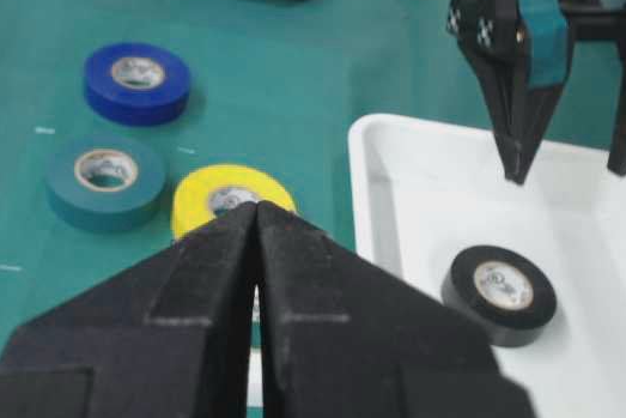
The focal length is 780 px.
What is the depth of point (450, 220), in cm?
53.4
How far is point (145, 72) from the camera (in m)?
0.547
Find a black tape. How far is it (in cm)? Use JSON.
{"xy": [465, 290], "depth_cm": 45.8}
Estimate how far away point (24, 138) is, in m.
0.502
